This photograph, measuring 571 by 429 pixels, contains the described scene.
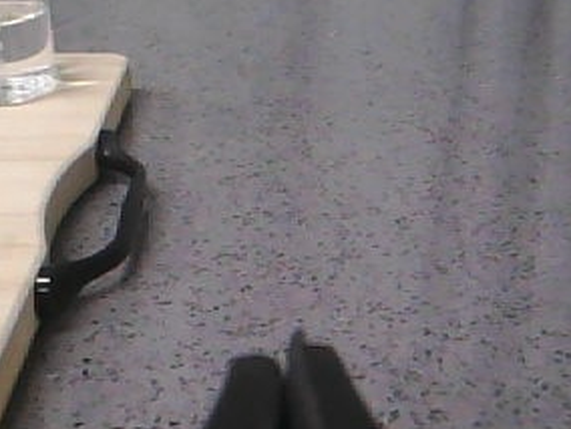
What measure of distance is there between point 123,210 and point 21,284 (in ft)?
0.202

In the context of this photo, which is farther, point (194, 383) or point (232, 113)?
point (232, 113)

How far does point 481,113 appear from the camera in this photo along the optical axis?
0.429 meters

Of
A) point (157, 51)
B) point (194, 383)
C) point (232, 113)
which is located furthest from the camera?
point (157, 51)

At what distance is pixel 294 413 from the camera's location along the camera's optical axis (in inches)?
3.83

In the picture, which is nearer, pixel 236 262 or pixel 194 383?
pixel 194 383

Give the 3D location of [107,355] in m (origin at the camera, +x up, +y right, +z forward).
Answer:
(-0.038, -0.048, 0.272)

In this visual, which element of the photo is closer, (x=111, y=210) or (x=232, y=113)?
(x=111, y=210)

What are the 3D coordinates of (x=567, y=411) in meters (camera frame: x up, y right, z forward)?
(-0.049, 0.071, 0.253)

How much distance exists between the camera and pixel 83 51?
508mm

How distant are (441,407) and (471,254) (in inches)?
3.14

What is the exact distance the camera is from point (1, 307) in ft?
0.849

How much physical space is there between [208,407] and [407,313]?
0.232 feet

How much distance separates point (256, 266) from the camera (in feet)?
1.030

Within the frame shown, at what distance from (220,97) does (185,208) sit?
110 mm

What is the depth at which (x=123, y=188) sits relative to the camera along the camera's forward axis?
0.363 m

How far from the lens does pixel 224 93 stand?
450mm

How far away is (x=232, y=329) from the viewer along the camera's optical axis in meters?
0.283

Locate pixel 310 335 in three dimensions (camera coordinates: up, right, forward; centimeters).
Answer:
(-3.4, 0.7, 28.1)

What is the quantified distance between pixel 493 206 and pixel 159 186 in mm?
122

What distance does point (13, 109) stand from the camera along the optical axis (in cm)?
38.4

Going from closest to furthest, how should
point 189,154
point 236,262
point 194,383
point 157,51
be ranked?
point 194,383 → point 236,262 → point 189,154 → point 157,51

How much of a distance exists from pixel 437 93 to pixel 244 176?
0.396ft
